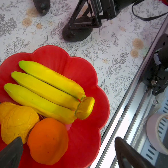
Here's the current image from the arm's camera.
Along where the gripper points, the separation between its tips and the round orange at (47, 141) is 35 mm.
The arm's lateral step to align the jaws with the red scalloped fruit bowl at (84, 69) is 30 mm to the right.
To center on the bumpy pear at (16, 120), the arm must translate left.
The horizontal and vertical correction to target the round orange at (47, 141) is 38 mm to the left and 55 mm down.
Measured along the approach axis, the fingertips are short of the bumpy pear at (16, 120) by 57 mm.
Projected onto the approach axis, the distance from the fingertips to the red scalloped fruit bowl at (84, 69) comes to 148 mm.
